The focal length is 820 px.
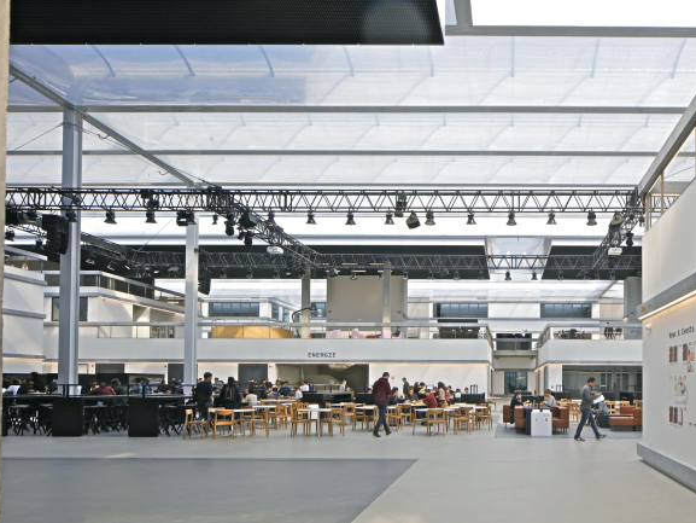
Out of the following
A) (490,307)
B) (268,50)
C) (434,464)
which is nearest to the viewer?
(434,464)

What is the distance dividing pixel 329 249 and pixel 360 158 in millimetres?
14981

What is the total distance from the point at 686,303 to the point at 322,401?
18.5 metres

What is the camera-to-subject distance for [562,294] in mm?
53049

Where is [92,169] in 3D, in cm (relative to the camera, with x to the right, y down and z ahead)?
(-735, -263, 2370)

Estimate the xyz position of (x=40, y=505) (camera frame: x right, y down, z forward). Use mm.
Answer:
(-3152, 2497, 8462)

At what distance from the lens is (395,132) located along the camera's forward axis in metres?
19.3

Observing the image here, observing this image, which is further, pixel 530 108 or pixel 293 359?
pixel 293 359

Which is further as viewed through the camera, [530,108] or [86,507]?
[530,108]

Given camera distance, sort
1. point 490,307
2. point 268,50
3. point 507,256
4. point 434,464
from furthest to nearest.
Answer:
point 490,307
point 507,256
point 268,50
point 434,464

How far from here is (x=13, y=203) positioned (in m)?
22.8

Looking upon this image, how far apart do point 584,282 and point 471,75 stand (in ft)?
112

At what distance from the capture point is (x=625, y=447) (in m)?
15.7

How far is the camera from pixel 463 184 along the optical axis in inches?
938

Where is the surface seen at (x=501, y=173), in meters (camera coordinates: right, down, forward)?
(4.24, -2.43, 22.67)

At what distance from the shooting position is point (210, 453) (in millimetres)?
14030

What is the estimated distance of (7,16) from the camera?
3646 mm

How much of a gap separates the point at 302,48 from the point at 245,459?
280 inches

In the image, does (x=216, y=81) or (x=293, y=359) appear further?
(x=293, y=359)

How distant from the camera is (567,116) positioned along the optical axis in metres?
17.9

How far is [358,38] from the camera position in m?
9.08

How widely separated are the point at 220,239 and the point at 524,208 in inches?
608

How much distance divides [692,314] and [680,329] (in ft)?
2.44
